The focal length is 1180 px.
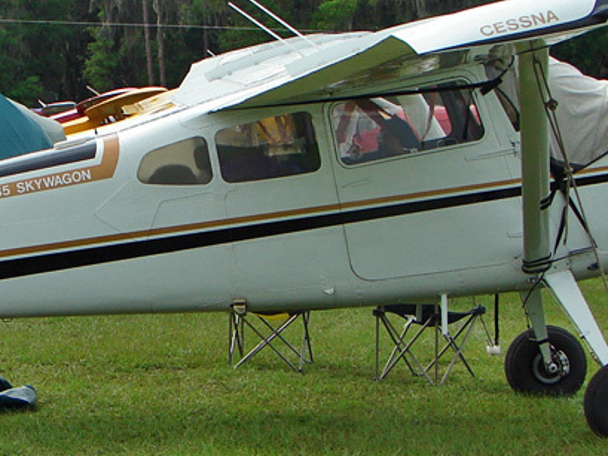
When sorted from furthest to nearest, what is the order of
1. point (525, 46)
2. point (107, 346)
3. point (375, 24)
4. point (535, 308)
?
point (375, 24) → point (107, 346) → point (535, 308) → point (525, 46)

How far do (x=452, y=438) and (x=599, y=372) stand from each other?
3.12 feet

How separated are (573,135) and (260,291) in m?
2.24

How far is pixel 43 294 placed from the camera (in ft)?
23.7

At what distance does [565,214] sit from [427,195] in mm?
901

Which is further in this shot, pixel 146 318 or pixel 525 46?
pixel 146 318

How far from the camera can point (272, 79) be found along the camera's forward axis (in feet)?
24.4

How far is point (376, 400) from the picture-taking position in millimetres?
8538

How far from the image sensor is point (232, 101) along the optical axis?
7.32m

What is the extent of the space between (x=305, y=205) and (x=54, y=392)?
8.04ft

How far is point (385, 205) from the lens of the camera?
7.60 meters

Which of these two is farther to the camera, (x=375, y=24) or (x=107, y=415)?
(x=375, y=24)

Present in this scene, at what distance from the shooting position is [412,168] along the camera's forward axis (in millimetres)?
7637

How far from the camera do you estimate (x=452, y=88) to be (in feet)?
25.3

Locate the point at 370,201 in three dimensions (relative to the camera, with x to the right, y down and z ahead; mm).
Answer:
(412, -171, 7588)

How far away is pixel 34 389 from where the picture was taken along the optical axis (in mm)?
8383

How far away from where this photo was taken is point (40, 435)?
7.09m

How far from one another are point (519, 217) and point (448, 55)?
58.0 inches

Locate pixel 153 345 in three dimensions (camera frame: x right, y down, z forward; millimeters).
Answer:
(-1346, 1056, 10614)

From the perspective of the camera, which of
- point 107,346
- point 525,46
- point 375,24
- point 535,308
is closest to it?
point 525,46

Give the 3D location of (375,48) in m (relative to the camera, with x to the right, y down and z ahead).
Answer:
(0.39, -0.99, 6.61)

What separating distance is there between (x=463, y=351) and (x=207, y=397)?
9.36 ft
